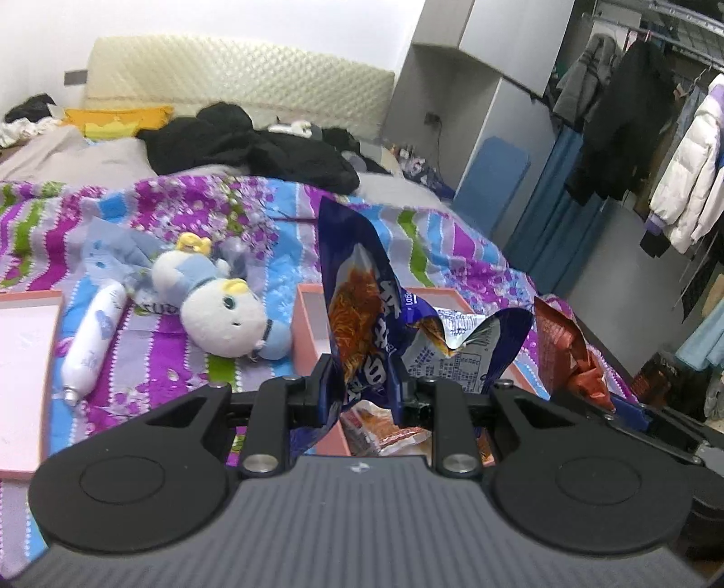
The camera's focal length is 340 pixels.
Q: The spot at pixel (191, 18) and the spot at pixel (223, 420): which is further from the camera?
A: the spot at pixel (191, 18)
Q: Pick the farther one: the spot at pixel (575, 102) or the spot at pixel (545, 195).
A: the spot at pixel (545, 195)
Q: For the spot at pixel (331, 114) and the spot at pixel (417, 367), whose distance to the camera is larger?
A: the spot at pixel (331, 114)
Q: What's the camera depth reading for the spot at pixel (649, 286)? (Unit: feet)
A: 5.2 feet
